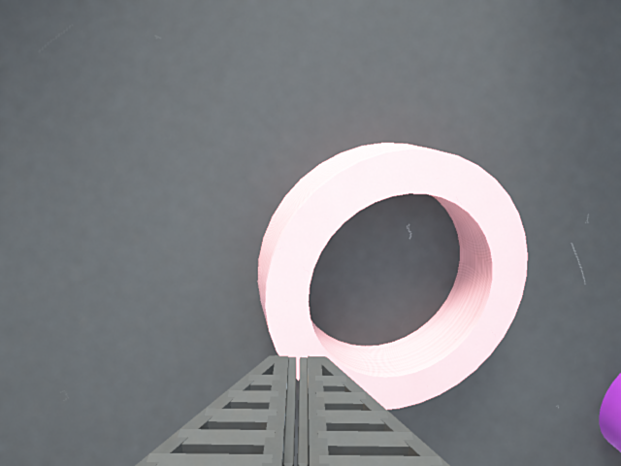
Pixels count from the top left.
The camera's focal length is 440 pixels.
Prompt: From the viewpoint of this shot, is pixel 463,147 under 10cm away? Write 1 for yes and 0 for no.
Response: 0

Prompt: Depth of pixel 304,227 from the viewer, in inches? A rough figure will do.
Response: It's roughly 6in from the lens.

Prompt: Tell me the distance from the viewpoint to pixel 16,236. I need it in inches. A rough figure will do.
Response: Pixel 16,236 sits about 6in away.

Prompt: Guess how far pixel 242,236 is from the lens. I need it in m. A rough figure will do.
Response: 0.17m or so.

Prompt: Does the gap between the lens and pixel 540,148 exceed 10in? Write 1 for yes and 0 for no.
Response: 0

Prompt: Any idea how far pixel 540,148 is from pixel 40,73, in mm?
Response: ~196mm

